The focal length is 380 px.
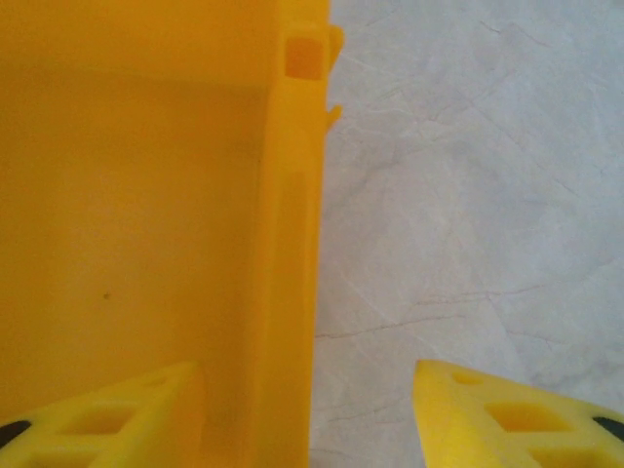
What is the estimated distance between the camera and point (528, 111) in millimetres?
154

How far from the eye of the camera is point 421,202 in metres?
0.148

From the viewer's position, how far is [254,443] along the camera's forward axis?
2.48 inches

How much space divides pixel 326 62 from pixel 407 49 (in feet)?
0.327

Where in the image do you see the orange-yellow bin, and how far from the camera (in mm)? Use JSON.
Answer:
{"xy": [127, 224], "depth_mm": 132}

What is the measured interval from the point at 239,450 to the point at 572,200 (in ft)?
0.536

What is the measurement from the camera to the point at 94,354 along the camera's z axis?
0.130 m

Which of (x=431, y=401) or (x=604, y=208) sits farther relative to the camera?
(x=604, y=208)

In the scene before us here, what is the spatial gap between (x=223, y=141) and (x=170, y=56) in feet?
0.104

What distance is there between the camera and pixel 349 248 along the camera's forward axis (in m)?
0.144

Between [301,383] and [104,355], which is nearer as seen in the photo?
[301,383]

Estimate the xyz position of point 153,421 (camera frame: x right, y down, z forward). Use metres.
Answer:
(-0.026, 0.032, 0.064)

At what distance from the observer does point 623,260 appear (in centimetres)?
15.9

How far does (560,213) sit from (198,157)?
0.475 ft

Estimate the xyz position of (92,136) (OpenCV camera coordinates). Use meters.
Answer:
(-0.074, -0.034, 0.130)

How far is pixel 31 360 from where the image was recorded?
5.02 inches

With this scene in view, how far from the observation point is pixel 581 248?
0.156 metres

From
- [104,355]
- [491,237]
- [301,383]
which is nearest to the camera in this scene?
[301,383]
